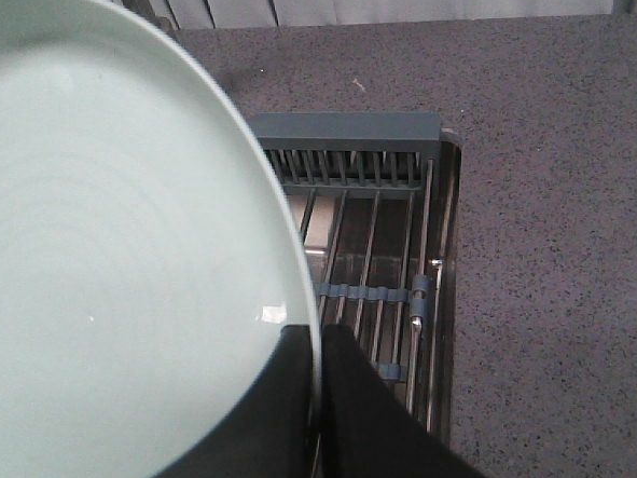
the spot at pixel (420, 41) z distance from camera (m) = 0.574
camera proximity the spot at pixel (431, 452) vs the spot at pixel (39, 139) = spot at pixel (431, 452)
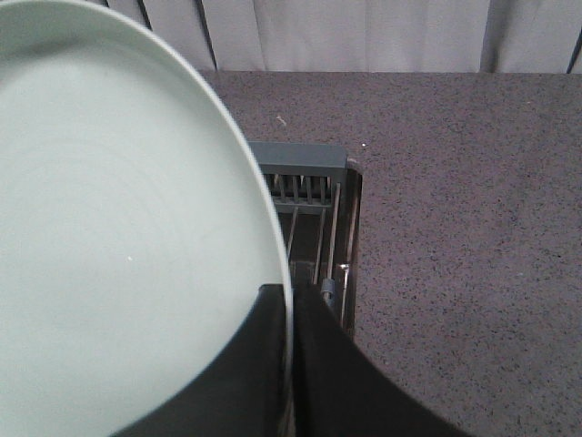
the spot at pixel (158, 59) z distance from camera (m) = 0.147
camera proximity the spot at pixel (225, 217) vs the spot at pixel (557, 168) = spot at pixel (225, 217)
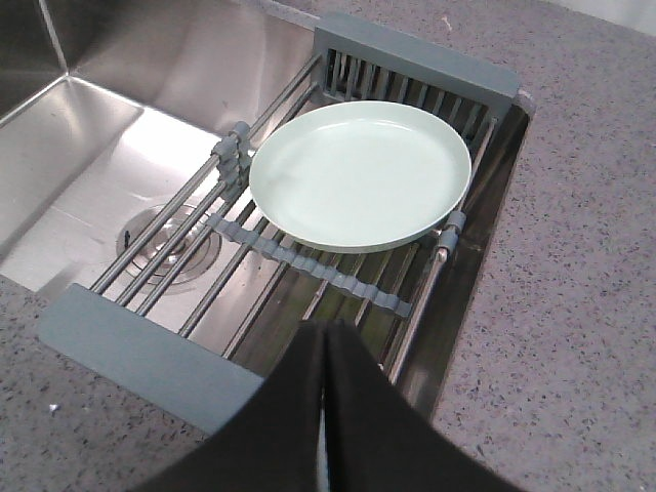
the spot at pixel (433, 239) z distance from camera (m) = 0.374
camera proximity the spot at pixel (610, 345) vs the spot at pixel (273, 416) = spot at pixel (273, 416)
